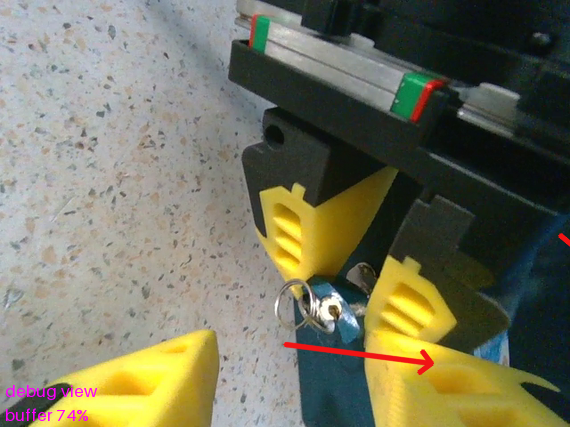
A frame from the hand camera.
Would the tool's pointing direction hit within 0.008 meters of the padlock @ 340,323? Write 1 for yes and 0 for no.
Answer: 0
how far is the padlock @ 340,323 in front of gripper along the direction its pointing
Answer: About 0.019 meters
